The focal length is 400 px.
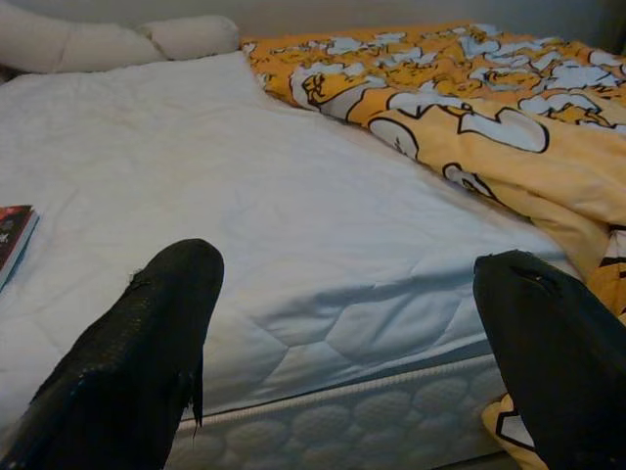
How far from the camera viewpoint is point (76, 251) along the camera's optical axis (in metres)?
0.486

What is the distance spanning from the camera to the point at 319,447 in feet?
1.504

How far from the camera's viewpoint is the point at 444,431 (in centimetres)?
49.2

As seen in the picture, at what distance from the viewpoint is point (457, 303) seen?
0.431 m

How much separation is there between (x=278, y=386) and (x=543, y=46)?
1.183 m

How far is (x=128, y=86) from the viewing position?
104.3 cm

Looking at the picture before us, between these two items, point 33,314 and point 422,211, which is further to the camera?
point 422,211

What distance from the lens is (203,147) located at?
0.712 m

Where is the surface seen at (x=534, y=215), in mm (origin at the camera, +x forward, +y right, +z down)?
(463, 251, -25)

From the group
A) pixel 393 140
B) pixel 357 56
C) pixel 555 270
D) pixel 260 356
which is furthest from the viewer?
pixel 357 56

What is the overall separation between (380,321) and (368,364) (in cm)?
4.7

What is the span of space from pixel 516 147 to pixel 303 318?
14.41 inches

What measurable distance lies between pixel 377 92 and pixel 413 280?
1.305ft

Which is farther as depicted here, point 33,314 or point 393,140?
point 393,140

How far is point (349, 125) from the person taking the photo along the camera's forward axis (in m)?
0.741

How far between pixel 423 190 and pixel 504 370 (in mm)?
484

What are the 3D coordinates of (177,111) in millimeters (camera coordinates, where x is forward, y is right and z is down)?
(875, -304, -276)

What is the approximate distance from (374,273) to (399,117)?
31.1 cm

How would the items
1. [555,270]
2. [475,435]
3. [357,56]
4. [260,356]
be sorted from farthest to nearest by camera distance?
1. [357,56]
2. [475,435]
3. [260,356]
4. [555,270]

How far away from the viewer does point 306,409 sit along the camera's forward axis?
1.398ft

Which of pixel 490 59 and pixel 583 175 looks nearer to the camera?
pixel 583 175

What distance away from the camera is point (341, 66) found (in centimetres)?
106.8

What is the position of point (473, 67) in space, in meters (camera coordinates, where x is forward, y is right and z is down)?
(0.985, 0.387, -0.421)
